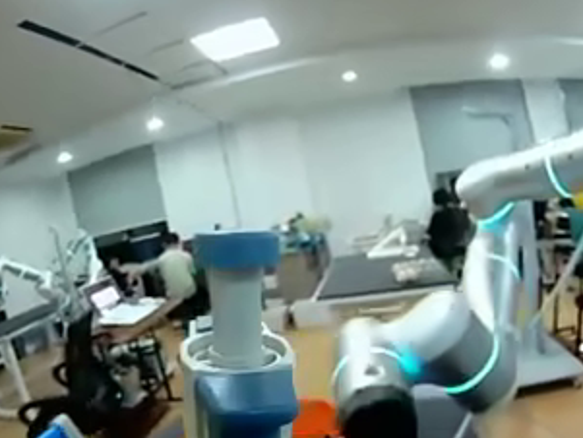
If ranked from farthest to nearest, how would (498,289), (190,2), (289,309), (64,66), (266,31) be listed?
(289,309) → (266,31) → (64,66) → (190,2) → (498,289)

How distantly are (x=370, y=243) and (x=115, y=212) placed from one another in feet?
12.594

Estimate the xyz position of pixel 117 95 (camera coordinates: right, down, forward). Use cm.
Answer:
(-163.6, -126.4, 364.9)

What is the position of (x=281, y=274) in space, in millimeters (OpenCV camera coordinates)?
(-94, 551, 4086)

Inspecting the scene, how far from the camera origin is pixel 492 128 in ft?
16.885

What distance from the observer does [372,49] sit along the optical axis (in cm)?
371.8

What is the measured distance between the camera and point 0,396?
115.97 inches

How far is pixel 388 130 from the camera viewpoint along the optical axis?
17.364 ft

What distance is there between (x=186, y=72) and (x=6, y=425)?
3.495 metres

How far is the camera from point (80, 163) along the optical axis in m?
5.522

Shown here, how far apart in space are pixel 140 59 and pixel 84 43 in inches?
25.05

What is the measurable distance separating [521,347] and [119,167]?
540.3cm

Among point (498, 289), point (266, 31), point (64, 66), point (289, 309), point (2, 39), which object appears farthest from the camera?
point (289, 309)

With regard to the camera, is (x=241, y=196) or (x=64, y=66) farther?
(x=241, y=196)

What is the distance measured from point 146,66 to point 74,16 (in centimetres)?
118.9

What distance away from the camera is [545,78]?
4991 millimetres

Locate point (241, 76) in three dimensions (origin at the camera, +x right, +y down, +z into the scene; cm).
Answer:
(-45.5, -142.4, 389.4)

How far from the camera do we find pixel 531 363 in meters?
2.112

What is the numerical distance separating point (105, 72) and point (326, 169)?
3109 mm

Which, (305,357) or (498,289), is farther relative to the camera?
(305,357)

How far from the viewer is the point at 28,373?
11.798ft

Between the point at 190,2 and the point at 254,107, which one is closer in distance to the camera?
the point at 190,2

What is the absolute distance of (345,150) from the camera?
210.14 inches
